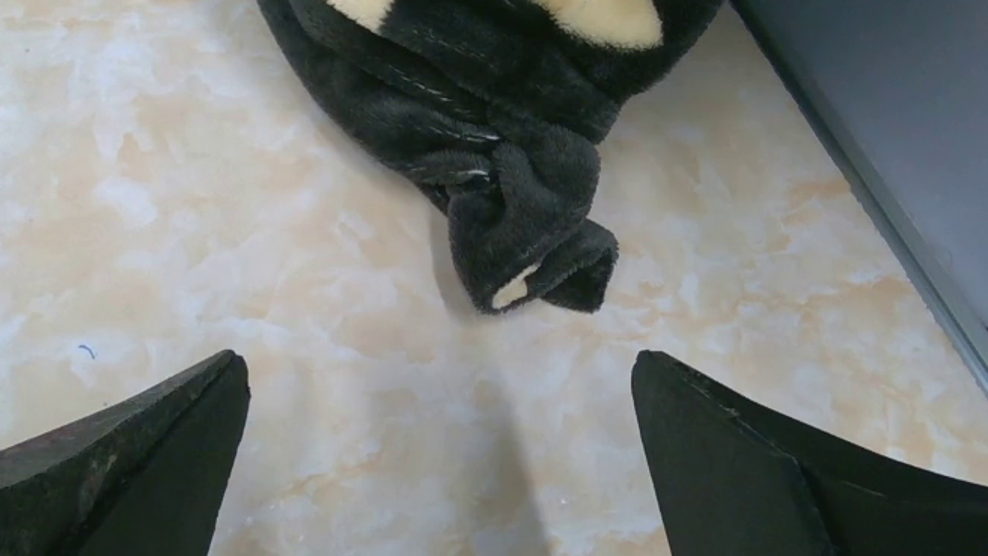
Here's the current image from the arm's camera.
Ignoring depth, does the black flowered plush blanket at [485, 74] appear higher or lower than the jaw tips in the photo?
higher

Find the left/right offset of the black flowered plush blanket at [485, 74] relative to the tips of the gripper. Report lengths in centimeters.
right by 1.2 cm

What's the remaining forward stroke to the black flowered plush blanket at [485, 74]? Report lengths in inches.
3.9 in

